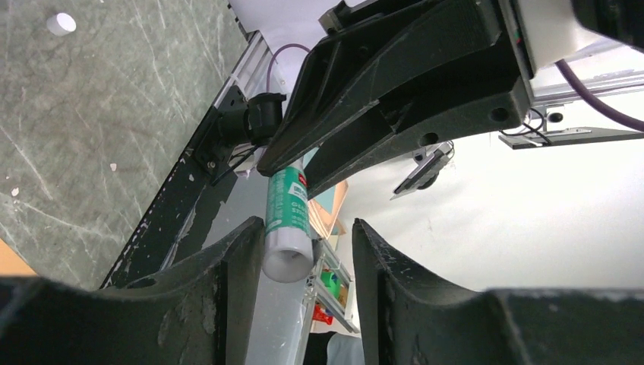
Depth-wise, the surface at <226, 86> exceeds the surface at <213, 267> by 56.0 cm.
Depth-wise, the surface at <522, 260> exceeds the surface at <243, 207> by 114.2 cm.
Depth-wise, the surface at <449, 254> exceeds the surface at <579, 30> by 182.1 cm.
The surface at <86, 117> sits 39.7 cm from the camera.
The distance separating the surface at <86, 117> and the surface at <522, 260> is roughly 205.0 cm.
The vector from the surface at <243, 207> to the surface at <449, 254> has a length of 162.9 cm.
